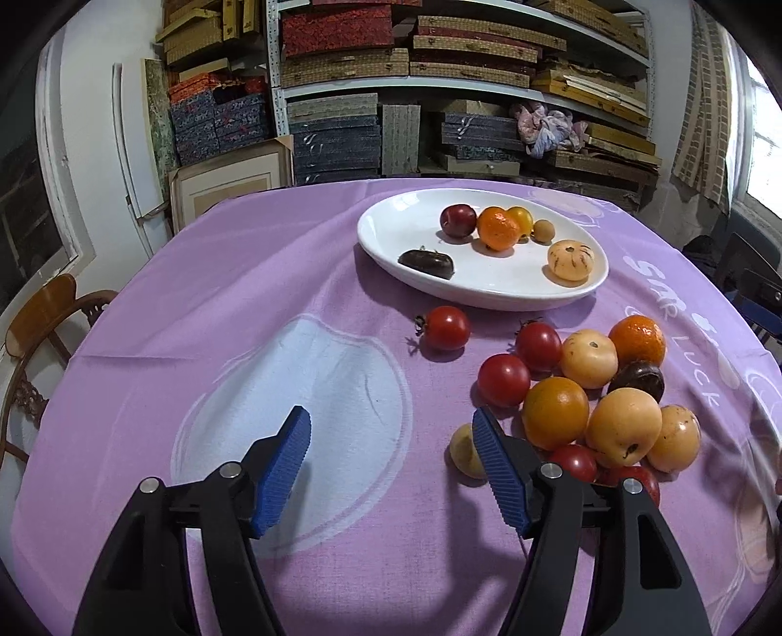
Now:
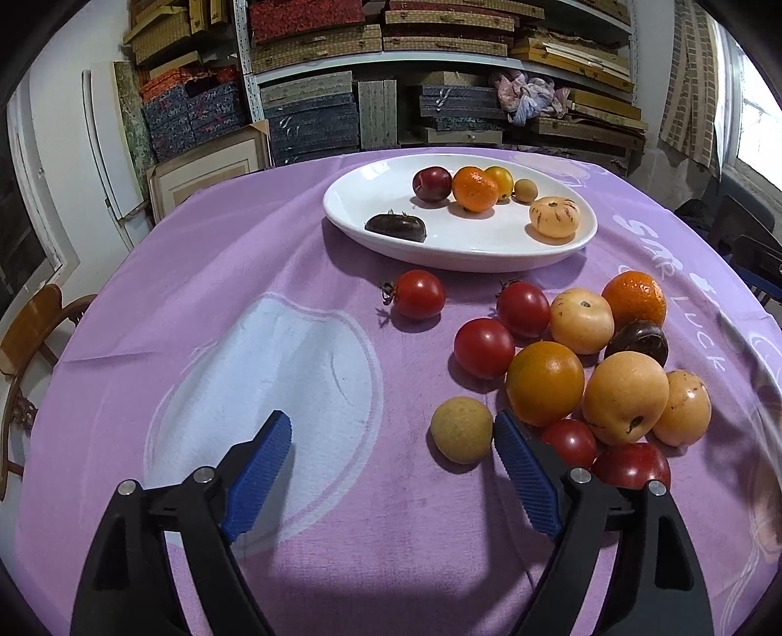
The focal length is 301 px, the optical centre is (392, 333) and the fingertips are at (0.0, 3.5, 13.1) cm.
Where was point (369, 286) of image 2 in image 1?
[399, 316]
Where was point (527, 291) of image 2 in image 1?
[543, 331]
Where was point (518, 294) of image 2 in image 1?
[535, 333]
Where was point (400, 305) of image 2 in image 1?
[430, 336]
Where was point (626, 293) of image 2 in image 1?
[630, 335]
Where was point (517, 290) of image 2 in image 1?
[534, 330]
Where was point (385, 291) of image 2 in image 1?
[417, 323]
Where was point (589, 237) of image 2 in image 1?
[601, 280]
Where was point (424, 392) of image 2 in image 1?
[449, 415]
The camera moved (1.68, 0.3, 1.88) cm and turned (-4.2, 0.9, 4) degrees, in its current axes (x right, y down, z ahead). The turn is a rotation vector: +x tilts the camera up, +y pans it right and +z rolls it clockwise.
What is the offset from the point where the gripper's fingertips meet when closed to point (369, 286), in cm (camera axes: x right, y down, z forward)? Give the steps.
In image 1: (399, 316)
Lens distortion: small
With the camera's turn undone = (399, 316) rotated by (4.2, -0.9, -4) degrees = (392, 293)
Parallax in x = 392 − 369 = 23 px
Pixels from centre = 392 − 392 = 0 px
Depth = (focal length × move right − pixels from centre × move ahead) ÷ parallax = (301 × 1.68 − 0 × 1.88) ÷ 23 = (505.68 − 0) ÷ 23 = 505.68 ÷ 23 = 22.0 cm
Right of the camera = (x − centre x) × depth ÷ focal length = (369 − 392) × 22.0 ÷ 301 = -1.7 cm
Down from the camera = (y − centre y) × depth ÷ focal length = (286 − 333) × 22.0 ÷ 301 = -3.4 cm
Offset = (right, down, depth) − fingertips = (-1.7, -3.4, 22.0) − (0.0, 3.5, 13.1) = (-1.7, -6.9, 8.9) cm
Would closing now pinch that exact spot? no
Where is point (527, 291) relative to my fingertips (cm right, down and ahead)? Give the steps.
In image 1: (543, 331)
Lens distortion: too large to triangulate
Depth ≈ 15.8 cm
Right of the camera ≈ 7.7 cm
Down from the camera ≈ -2.4 cm
Offset = (right, down, depth) − fingertips = (7.7, -2.4, 15.8) − (0.0, 3.5, 13.1) = (7.7, -5.9, 2.7) cm
Would closing now pinch that exact spot? no
